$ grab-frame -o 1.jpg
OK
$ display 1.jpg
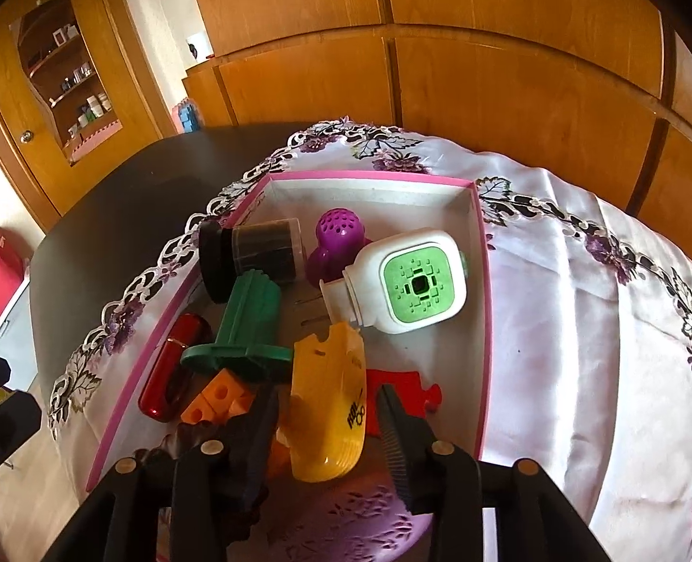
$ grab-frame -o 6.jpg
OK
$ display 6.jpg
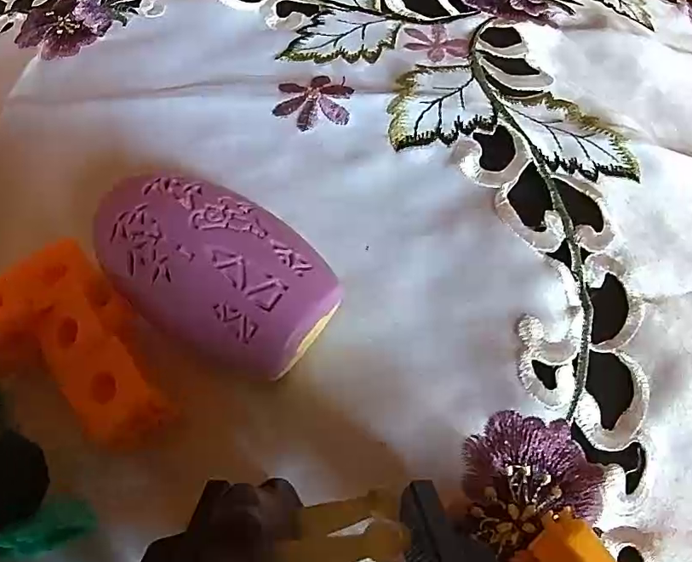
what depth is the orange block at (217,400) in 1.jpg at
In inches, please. 5.2 in
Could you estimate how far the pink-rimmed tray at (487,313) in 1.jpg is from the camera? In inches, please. 5.6 in
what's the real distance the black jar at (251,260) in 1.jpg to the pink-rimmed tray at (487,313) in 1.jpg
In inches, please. 5.4 in
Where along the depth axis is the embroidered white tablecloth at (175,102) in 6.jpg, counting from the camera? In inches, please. 7.1 in
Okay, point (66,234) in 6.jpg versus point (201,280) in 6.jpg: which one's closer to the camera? point (201,280) in 6.jpg
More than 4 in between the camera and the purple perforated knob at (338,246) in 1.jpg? yes
